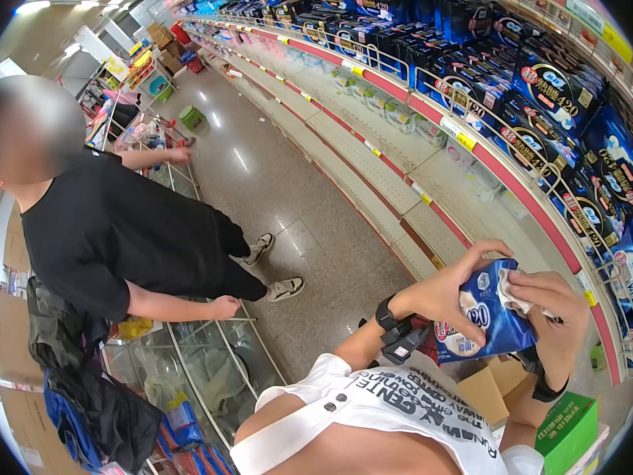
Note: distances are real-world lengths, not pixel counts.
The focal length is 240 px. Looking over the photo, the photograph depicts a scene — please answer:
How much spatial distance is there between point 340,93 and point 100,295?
1.06 metres

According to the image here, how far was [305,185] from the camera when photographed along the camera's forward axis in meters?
1.77

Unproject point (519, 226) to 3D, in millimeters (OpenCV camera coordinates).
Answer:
(599, -31, 529)

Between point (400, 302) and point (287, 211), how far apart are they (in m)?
1.51

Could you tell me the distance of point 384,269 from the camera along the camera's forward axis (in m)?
1.39

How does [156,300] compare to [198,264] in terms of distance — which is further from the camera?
[198,264]

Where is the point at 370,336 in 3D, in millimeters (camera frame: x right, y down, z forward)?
(78, 143, 323)

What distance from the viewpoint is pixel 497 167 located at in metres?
0.31

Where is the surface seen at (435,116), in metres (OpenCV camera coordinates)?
(0.222, -0.225, 0.372)

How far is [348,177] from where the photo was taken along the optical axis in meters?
1.41

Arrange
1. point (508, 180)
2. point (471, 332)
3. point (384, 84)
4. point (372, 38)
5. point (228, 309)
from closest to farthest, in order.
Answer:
1. point (471, 332)
2. point (508, 180)
3. point (372, 38)
4. point (384, 84)
5. point (228, 309)

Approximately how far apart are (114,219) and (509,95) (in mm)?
810

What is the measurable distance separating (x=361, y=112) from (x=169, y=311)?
2.967 feet

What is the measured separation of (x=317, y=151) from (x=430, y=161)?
100.6 centimetres

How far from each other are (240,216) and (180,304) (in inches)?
47.94

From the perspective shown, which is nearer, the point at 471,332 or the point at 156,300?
the point at 471,332

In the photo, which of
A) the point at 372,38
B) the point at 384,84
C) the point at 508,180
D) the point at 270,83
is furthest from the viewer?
the point at 270,83

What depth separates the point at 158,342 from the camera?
1.08 metres

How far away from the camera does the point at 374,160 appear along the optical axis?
105.8 cm

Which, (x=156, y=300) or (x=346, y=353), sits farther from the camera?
(x=156, y=300)

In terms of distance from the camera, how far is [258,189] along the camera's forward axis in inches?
73.43

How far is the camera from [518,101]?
0.717 feet

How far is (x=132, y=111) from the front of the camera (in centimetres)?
166.2
